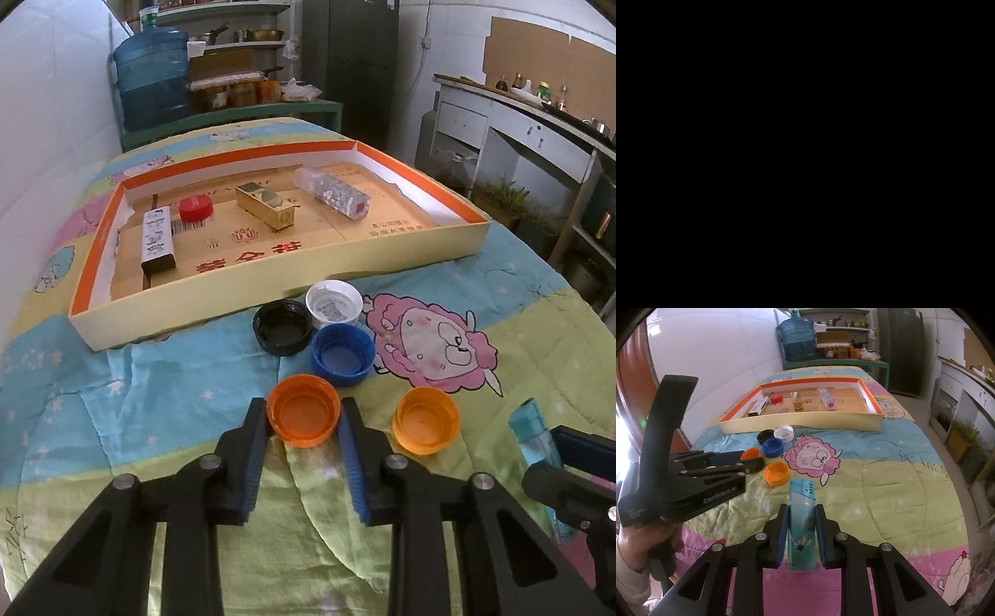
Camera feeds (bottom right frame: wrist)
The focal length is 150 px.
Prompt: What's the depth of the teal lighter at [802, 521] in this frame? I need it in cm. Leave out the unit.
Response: 10.7

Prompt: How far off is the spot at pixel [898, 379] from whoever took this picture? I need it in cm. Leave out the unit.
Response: 140.2

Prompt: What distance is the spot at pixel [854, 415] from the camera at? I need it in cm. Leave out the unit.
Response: 19.7

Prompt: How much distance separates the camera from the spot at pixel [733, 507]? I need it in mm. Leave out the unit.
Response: 155

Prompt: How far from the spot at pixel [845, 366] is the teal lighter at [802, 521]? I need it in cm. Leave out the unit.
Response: 84.2

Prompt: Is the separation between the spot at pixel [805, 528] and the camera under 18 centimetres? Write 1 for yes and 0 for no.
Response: 1

